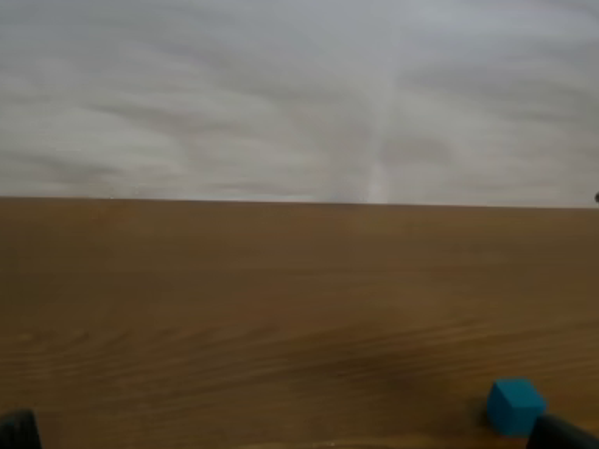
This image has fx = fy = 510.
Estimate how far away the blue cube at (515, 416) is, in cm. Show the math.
Actual span ≈ 3.8 cm
Opposite edges: (515, 379), (515, 437)
Span in the image = 437 - 379 = 58 px
Depth = focal length * actual span / span in the image = 510 * 3.8 / 58 = 33.4 cm
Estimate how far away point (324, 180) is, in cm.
65.7
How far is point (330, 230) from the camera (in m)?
0.596
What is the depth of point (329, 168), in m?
0.648
